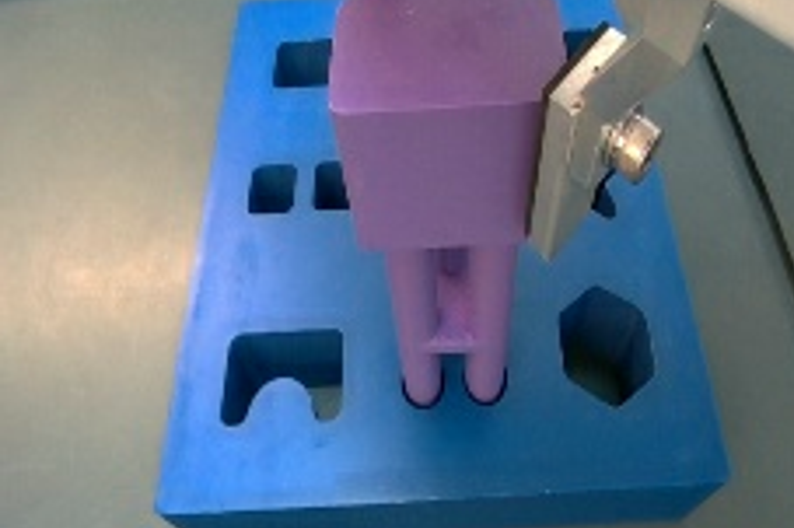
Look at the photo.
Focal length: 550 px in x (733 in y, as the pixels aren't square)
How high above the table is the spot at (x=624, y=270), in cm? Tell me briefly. It's 4.9 centimetres up.
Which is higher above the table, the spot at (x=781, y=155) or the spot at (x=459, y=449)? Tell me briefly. It's the spot at (x=459, y=449).
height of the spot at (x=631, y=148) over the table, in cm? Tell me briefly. Its height is 18.2 centimetres.
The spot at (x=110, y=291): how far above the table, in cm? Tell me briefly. Its height is 0.0 centimetres.
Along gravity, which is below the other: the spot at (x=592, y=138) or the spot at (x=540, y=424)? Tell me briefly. The spot at (x=540, y=424) is lower.
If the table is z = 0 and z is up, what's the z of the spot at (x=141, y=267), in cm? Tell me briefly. Its height is 0.0 centimetres.
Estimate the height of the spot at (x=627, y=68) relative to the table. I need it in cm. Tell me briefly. It's 19.1 centimetres up.
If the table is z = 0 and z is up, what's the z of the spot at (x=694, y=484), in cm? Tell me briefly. Its height is 4.7 centimetres.
